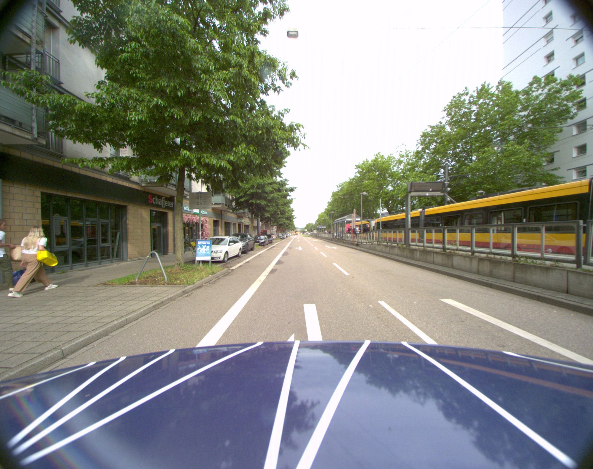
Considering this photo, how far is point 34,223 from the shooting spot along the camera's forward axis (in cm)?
707

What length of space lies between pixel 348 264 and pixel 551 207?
9141 millimetres

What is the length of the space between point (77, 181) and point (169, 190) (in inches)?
171

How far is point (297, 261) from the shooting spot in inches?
493

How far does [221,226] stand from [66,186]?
53.3 ft

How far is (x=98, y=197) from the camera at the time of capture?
9.25 meters

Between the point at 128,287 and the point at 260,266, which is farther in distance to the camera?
the point at 260,266

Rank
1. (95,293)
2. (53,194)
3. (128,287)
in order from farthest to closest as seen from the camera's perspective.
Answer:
(53,194) > (128,287) > (95,293)

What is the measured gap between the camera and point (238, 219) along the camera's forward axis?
31241 mm

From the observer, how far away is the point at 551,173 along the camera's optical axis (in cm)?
2816

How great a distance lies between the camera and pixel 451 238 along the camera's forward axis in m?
15.1

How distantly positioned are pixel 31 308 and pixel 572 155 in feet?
155

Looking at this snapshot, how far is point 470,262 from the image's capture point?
6376 mm

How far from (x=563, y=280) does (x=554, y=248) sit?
7.71 m

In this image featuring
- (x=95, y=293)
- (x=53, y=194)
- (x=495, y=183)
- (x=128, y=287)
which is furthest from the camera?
(x=495, y=183)

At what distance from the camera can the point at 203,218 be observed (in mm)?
19612

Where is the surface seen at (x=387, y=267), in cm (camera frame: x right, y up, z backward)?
(410, -139, -951)

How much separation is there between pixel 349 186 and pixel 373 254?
44.6 meters

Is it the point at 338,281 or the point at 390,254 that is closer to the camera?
the point at 338,281

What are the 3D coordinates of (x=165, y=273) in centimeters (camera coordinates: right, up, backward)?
(-499, -139, -788)

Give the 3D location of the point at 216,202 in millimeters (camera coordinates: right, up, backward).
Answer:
(-8245, 3531, -21272)

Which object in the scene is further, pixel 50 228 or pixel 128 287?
pixel 50 228

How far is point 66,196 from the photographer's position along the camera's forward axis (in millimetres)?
8087
